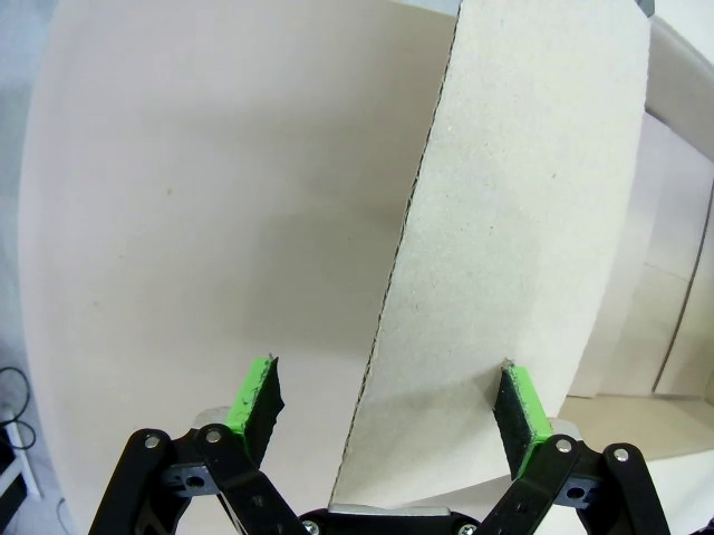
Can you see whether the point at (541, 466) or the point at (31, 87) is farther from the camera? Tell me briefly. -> The point at (31, 87), by depth.
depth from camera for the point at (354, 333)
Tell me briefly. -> Maybe 0.275m.
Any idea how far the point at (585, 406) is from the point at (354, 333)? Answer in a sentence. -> That's roughly 0.206m.
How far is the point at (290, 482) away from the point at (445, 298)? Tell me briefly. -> About 0.246m apart.
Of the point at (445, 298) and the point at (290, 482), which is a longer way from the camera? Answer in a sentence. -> The point at (290, 482) is the farther one.
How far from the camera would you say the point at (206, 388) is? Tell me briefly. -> 0.272m.
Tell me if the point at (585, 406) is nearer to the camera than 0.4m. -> yes
